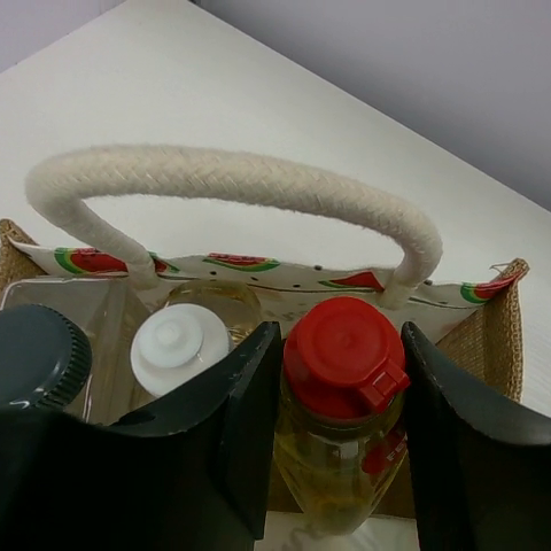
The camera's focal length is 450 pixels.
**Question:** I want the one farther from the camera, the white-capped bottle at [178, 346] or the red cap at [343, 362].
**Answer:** the white-capped bottle

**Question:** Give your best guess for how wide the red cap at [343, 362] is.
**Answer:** approx. 3.1 centimetres

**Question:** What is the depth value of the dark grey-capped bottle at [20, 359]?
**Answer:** approx. 13.2 centimetres

